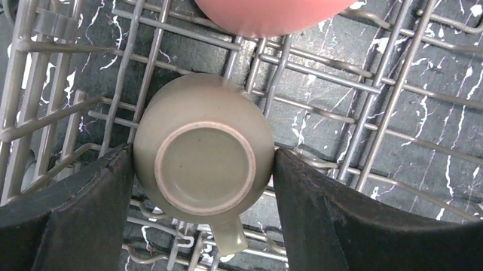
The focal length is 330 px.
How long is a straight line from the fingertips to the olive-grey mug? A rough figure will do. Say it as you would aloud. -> Two centimetres.
